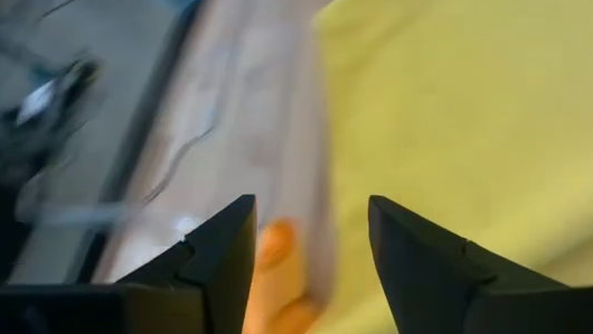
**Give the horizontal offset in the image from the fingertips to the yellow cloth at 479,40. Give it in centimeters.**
right by 12.7

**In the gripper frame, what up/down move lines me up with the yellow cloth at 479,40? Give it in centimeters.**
up by 3.9

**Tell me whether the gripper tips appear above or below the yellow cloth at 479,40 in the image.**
below

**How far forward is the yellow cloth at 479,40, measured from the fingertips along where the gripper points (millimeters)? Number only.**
163

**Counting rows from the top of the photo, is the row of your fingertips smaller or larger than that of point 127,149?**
larger

